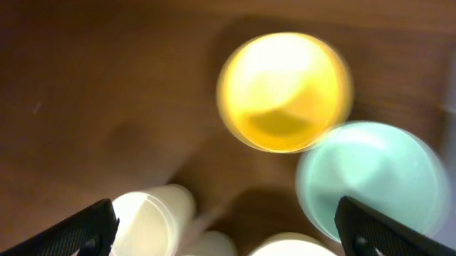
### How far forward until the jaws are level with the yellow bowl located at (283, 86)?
around 20.0 centimeters

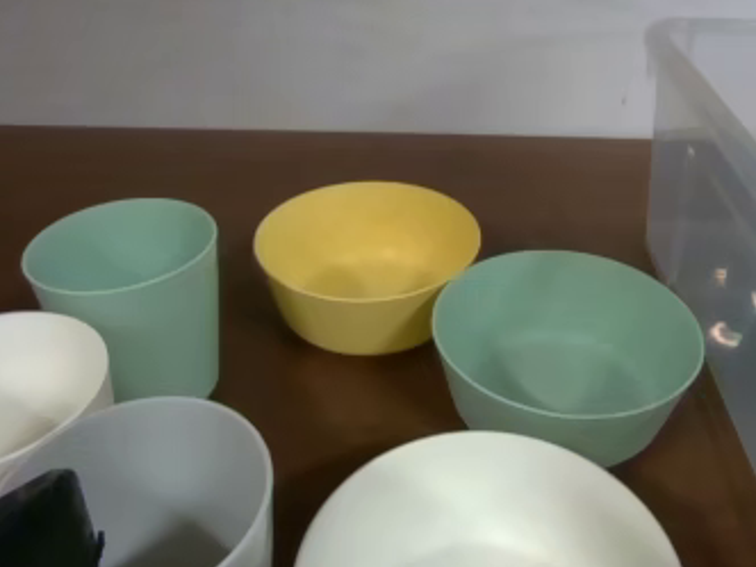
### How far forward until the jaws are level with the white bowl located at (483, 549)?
around 12.5 centimeters

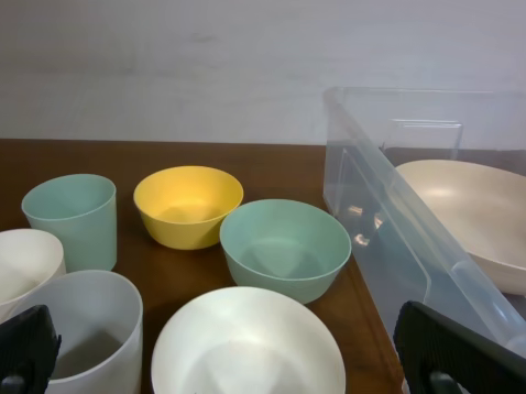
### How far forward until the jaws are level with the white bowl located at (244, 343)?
around 12.6 centimeters

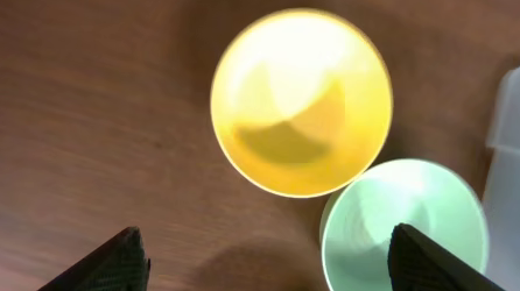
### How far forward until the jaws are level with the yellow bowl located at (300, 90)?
around 20.3 centimeters

